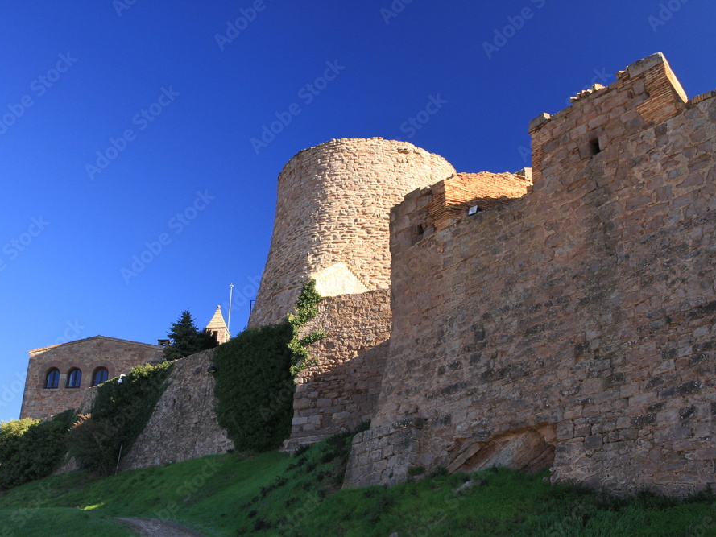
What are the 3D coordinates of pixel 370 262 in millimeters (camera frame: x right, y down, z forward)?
(377, -166, 20246)

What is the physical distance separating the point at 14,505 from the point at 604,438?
17986mm

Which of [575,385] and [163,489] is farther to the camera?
[163,489]

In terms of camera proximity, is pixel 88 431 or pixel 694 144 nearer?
pixel 694 144

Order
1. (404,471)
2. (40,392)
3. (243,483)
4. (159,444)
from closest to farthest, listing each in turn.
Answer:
1. (404,471)
2. (243,483)
3. (159,444)
4. (40,392)

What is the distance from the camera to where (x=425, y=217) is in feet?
37.7

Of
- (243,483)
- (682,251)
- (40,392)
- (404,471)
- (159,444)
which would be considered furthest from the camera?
(40,392)

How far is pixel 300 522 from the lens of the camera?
1023 centimetres

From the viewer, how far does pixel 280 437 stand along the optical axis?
16.5 m

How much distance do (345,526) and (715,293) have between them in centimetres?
542

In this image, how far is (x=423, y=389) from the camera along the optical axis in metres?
10.3

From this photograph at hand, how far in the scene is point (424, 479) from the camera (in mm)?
9286

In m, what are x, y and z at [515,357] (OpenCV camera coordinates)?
(2.10, 1.18, 9.19)

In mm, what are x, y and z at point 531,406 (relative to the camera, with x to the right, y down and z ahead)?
(2186, 1742, 8695)

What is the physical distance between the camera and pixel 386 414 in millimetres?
10722

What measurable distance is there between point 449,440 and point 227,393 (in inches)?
389

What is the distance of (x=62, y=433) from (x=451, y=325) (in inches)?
702

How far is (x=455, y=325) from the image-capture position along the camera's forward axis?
10.3 m

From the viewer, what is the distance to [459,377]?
9844mm

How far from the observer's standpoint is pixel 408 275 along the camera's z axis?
1138cm

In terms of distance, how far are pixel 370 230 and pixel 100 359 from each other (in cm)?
1833

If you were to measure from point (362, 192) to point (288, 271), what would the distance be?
3569mm

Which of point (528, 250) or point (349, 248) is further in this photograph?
point (349, 248)
